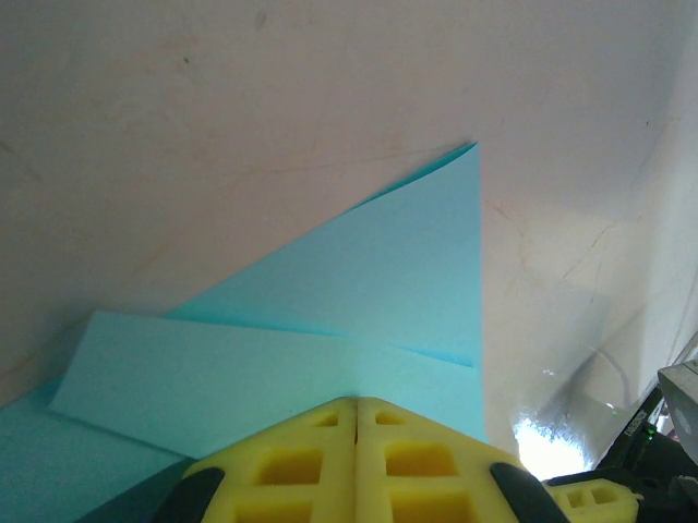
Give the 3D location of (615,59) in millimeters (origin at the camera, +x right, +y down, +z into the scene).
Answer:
(78, -59, 125)

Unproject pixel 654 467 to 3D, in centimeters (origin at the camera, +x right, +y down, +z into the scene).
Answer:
(26.6, 18.0, 36.9)

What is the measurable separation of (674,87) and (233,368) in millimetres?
197

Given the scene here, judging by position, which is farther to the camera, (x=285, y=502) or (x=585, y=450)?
(x=585, y=450)

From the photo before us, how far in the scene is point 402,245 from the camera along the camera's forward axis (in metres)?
0.087

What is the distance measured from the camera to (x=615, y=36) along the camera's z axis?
4.73 inches

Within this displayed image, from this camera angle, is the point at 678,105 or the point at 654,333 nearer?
the point at 678,105

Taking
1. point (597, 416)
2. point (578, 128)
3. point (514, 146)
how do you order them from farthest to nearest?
1. point (597, 416)
2. point (578, 128)
3. point (514, 146)

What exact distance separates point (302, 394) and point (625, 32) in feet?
0.443

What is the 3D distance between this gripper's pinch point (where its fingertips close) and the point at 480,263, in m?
0.050

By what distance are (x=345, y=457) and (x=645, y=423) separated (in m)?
0.440

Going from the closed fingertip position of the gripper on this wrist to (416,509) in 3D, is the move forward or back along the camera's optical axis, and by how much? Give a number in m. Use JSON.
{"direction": "back", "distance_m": 0.035}

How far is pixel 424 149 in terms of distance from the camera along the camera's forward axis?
0.082 metres

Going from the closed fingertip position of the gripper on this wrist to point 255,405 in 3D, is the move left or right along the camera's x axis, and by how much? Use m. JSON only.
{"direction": "left", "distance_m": 0.018}

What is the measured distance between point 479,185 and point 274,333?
5.8 centimetres

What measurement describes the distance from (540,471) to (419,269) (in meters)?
0.191

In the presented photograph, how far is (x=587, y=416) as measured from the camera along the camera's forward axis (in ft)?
0.845

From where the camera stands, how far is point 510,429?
170 mm

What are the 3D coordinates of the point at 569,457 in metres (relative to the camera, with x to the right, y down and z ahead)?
(0.137, 0.122, 0.263)

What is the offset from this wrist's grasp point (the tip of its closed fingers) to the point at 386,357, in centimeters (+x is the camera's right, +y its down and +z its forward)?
(0.7, -1.3, 0.2)

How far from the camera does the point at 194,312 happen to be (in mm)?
61

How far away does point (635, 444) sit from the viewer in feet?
1.247

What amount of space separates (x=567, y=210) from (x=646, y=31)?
60mm

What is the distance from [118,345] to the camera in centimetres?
5.5

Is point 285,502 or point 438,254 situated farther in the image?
point 438,254

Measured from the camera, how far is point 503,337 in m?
0.135

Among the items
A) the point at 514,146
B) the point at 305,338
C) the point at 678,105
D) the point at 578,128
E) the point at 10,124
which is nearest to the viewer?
the point at 10,124
